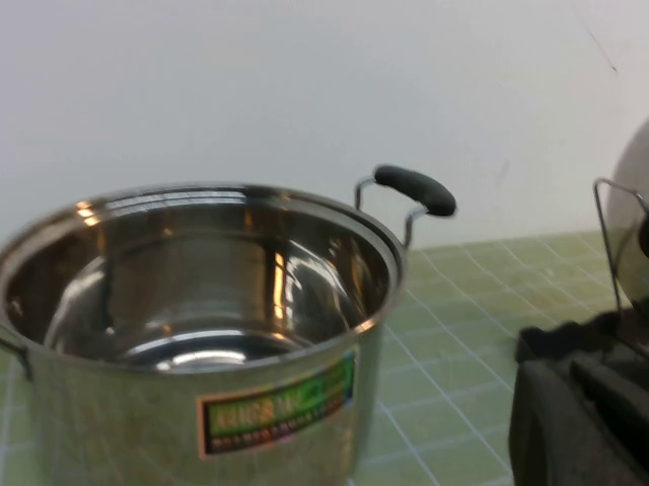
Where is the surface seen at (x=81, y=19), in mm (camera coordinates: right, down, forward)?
(-184, -179, 475)

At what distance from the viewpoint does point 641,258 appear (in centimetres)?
47.4

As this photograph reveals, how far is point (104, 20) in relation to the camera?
482 millimetres

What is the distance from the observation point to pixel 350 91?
0.578 m

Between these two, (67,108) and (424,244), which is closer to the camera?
(67,108)

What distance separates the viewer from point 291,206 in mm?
461

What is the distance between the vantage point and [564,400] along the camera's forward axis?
93 mm

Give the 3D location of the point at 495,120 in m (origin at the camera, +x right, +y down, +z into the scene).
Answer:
(0.183, -0.137, 0.646)

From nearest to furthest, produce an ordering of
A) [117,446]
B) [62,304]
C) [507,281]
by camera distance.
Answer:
[117,446]
[62,304]
[507,281]

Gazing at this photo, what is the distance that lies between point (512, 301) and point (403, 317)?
11.6cm

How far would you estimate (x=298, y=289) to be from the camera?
47.9 cm

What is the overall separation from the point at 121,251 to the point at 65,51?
0.169 metres

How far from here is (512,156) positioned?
67.6 centimetres

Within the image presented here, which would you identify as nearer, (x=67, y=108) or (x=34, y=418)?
(x=34, y=418)

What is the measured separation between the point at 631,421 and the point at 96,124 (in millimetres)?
505

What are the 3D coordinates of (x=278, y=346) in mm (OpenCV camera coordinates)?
(-34, 77, 493)

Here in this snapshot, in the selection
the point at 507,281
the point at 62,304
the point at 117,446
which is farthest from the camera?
the point at 507,281

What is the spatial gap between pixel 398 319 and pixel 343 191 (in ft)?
0.487

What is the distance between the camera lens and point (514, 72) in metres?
0.626

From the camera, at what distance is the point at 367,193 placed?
64.1cm

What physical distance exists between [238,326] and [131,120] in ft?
0.652

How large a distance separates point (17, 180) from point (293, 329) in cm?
26.3
